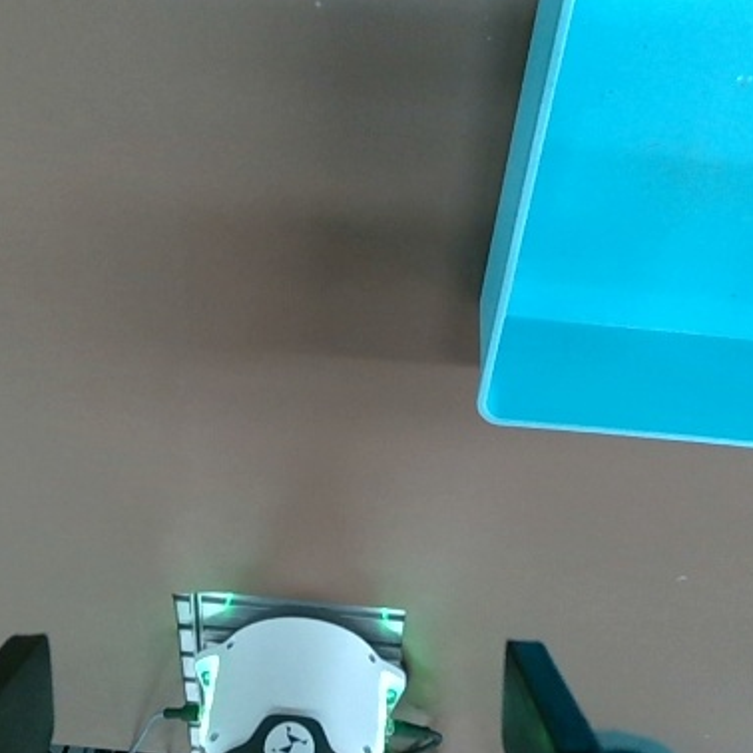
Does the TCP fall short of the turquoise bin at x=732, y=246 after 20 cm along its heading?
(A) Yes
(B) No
(A)
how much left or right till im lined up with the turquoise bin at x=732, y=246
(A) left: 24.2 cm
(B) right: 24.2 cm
(B)
